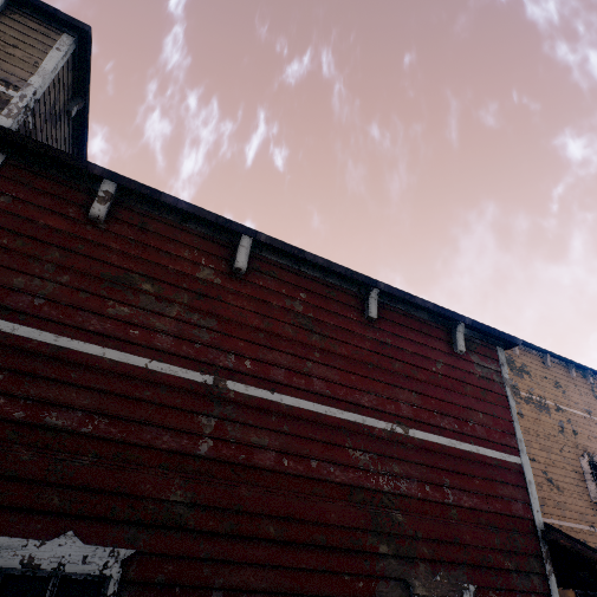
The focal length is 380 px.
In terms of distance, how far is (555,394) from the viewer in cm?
1451

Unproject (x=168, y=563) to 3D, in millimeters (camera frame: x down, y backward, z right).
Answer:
(2321, -3052, -1138)

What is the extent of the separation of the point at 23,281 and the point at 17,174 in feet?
4.56

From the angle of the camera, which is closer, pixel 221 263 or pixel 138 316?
pixel 138 316

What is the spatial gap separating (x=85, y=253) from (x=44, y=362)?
1.31m

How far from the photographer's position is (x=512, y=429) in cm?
612

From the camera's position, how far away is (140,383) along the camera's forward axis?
3.68 m

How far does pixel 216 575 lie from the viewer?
318cm

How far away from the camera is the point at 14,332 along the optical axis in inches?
131

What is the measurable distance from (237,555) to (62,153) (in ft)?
15.3

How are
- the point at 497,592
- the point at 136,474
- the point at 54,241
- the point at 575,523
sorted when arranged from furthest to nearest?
the point at 575,523 > the point at 497,592 > the point at 54,241 > the point at 136,474

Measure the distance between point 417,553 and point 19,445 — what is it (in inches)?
170

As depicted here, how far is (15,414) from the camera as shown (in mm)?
3036

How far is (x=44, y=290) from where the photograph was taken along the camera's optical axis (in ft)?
12.0

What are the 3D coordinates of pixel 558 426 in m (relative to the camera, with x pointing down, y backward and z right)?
(4.55, -13.69, 9.09)

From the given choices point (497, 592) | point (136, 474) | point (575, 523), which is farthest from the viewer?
point (575, 523)

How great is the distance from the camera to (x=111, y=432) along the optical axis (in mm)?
3332

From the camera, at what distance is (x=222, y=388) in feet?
13.4

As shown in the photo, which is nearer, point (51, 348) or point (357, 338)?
point (51, 348)

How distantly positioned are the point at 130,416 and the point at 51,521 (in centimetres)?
102

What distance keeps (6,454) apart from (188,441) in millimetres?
1525

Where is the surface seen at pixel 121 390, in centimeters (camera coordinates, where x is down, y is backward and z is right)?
(92, -355, -175)
